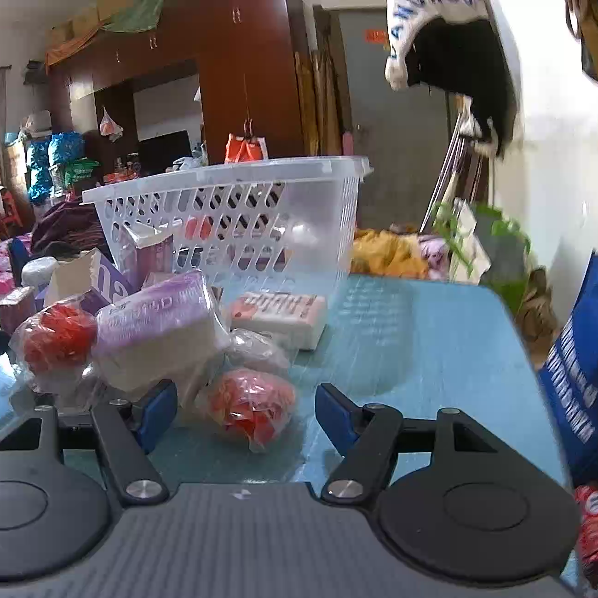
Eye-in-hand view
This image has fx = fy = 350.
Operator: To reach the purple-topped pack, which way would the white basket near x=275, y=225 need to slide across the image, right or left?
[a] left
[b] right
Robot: a
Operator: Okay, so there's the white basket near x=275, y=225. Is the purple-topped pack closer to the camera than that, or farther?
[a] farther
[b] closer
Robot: b
